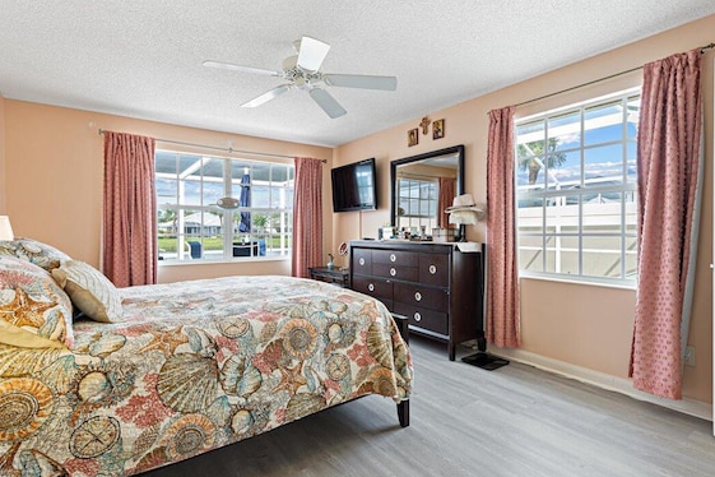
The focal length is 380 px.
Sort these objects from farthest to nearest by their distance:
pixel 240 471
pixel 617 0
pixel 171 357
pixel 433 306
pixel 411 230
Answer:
pixel 411 230 > pixel 433 306 > pixel 617 0 > pixel 240 471 > pixel 171 357

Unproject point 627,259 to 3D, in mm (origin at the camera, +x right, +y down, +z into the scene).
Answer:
(2063, 164, 2935)

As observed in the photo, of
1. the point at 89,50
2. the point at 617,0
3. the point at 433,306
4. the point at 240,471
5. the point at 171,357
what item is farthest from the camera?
the point at 433,306

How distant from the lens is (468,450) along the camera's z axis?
6.63 feet

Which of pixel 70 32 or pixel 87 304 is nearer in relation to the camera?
pixel 87 304

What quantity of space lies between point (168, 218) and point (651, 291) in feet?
15.8

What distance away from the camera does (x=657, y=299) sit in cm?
253

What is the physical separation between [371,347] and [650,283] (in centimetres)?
195

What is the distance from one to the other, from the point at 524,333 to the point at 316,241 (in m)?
3.13

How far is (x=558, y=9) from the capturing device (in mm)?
2356

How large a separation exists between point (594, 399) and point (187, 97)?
430cm

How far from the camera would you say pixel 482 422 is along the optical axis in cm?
233

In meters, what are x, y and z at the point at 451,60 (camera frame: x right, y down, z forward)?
(0.74, -1.39, 3.03)

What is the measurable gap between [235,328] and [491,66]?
2.84 m

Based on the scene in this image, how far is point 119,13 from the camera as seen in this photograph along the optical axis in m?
2.33

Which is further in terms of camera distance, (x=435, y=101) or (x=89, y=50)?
(x=435, y=101)

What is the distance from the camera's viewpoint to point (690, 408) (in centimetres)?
245

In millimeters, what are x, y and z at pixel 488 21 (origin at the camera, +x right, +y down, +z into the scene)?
(832, -1379, 2461)

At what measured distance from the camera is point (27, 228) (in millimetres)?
3749

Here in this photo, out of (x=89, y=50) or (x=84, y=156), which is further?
(x=84, y=156)

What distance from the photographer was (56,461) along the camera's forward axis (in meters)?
1.28

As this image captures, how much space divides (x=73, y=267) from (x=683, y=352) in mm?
3620

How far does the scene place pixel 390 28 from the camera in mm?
2543
